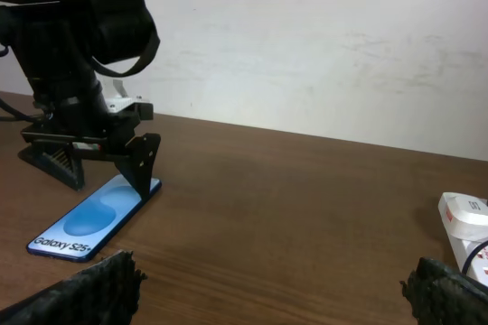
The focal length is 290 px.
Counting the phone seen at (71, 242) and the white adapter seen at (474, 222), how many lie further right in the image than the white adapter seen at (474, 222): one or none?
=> None
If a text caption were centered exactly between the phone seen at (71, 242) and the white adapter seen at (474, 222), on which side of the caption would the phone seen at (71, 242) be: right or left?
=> Left
